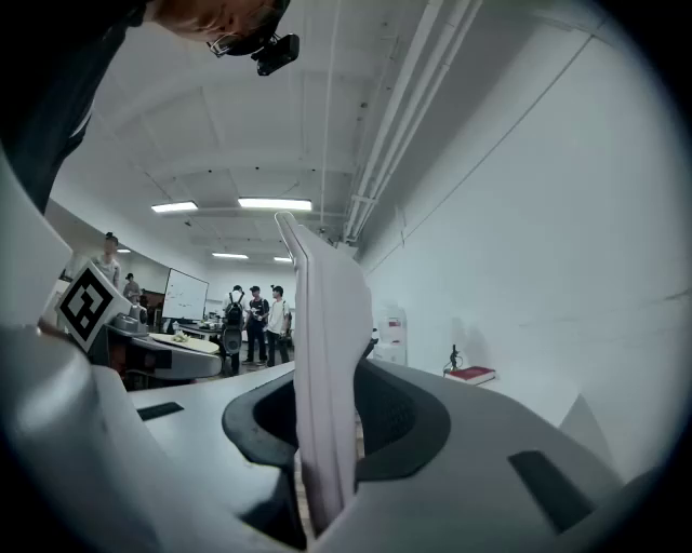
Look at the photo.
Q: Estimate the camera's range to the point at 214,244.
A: Depth: 445.2 centimeters.
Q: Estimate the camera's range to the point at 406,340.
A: Depth: 176.5 centimeters.
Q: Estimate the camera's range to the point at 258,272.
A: Depth: 525.2 centimeters.
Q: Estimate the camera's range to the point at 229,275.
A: Depth: 498.3 centimeters.
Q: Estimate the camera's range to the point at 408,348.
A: Depth: 170.2 centimeters.
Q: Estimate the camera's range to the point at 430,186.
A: Depth: 147.4 centimeters.
